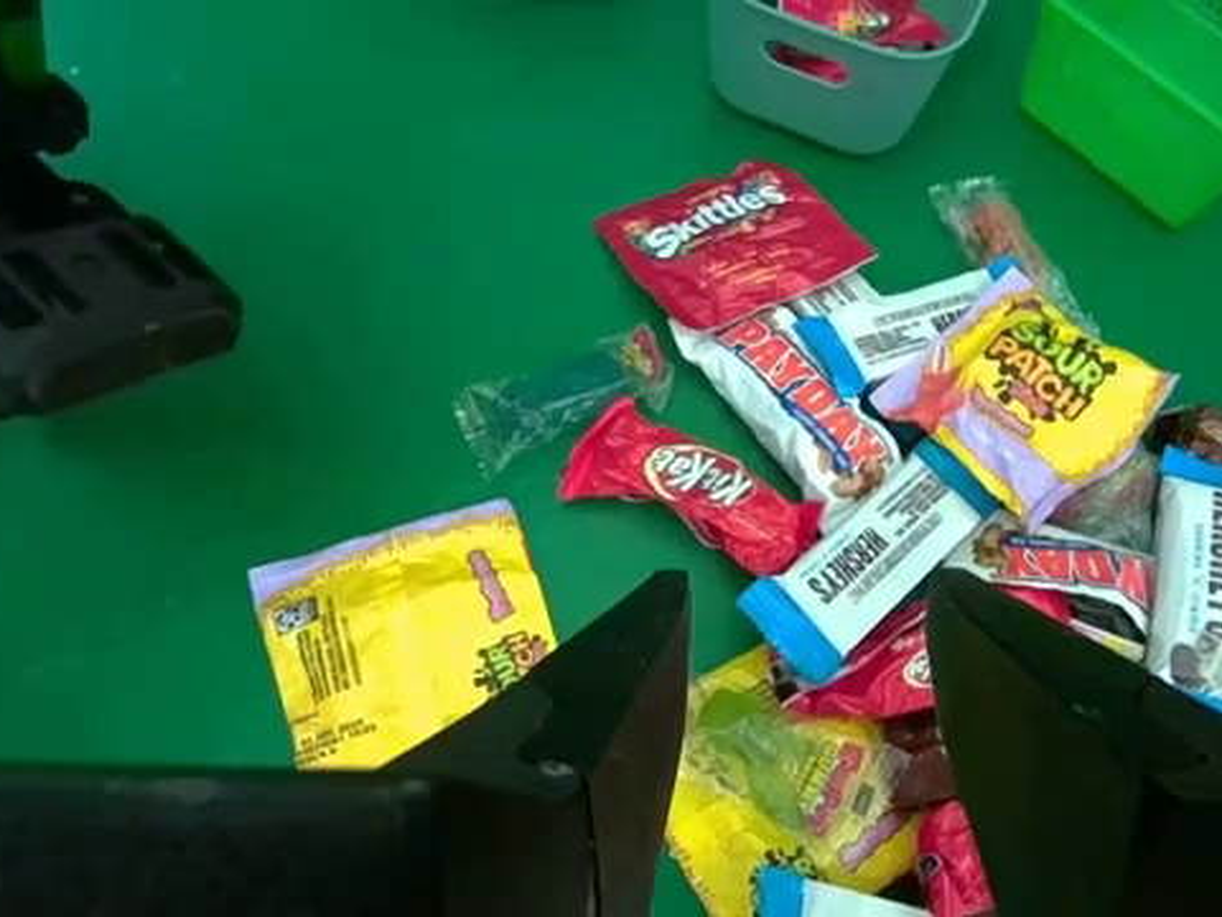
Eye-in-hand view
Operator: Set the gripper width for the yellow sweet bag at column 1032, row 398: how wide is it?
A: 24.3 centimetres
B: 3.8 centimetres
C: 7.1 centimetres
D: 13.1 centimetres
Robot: C: 7.1 centimetres
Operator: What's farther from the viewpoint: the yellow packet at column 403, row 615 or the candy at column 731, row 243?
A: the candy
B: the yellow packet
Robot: A: the candy
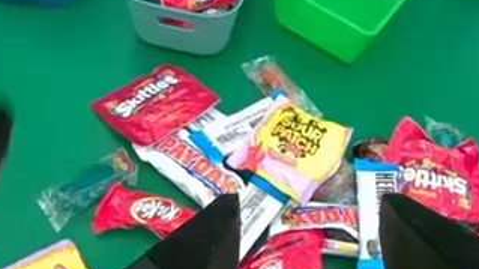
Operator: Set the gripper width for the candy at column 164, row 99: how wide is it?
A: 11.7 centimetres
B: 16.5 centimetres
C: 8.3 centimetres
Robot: C: 8.3 centimetres
